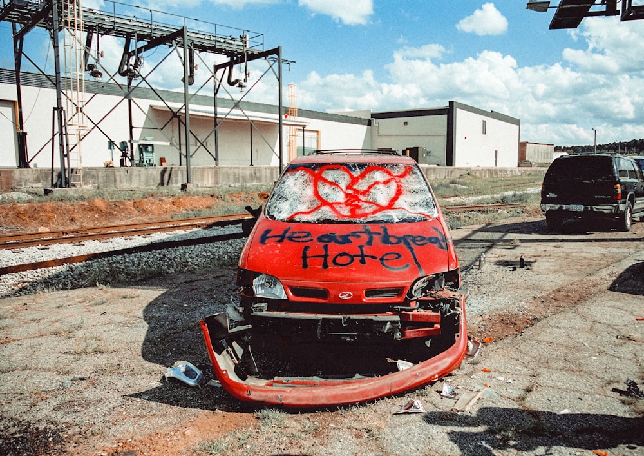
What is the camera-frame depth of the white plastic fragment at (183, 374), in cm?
393.8
